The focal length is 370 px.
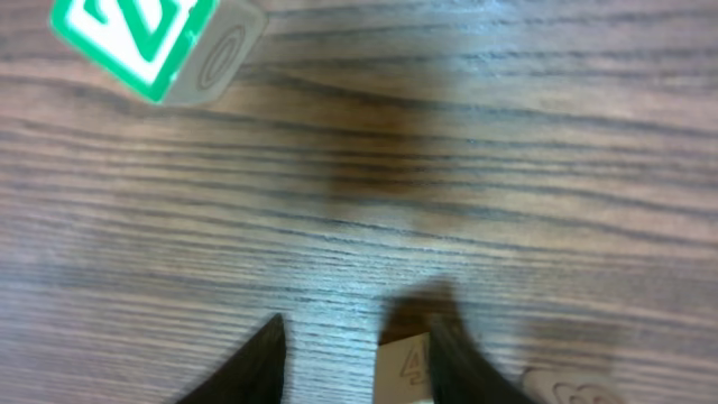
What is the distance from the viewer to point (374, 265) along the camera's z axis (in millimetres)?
123

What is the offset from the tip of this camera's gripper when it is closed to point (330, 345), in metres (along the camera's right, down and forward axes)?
(-0.009, 0.019, 0.040)

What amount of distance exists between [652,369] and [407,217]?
0.101 meters

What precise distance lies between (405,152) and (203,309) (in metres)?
0.095

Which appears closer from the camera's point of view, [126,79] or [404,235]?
[126,79]

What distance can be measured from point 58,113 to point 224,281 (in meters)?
0.078

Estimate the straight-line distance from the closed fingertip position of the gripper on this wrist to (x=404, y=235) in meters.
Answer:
0.037

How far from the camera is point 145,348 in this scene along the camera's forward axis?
145 millimetres

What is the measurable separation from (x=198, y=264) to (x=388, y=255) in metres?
0.068

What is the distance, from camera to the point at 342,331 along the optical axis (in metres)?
0.132

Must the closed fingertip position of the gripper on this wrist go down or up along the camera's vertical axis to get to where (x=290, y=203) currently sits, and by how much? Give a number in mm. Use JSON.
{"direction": "up", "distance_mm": 34}

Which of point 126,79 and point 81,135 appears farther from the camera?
point 81,135

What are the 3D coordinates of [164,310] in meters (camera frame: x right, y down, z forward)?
(-0.073, 0.042, 0.138)

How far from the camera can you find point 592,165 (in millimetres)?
106

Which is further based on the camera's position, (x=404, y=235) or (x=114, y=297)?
(x=114, y=297)

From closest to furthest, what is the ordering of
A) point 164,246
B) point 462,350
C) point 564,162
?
point 462,350 → point 564,162 → point 164,246

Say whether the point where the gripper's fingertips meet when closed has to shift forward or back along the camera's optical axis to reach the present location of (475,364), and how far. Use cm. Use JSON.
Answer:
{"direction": "back", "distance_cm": 2.9}

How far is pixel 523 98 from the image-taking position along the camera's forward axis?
0.337 feet

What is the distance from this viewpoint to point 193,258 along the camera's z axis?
0.426ft

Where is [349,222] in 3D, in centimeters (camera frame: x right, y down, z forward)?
(-0.2, 0.7, 11.9)

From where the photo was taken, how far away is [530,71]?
0.330 ft

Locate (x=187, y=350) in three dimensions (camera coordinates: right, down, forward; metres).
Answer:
(-0.066, 0.059, 0.143)

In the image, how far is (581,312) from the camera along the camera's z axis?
0.121 m

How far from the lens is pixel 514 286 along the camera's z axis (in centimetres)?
12.0

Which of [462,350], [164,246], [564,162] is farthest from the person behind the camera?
[164,246]

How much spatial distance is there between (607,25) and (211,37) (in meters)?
0.101

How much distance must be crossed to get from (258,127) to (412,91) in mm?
48
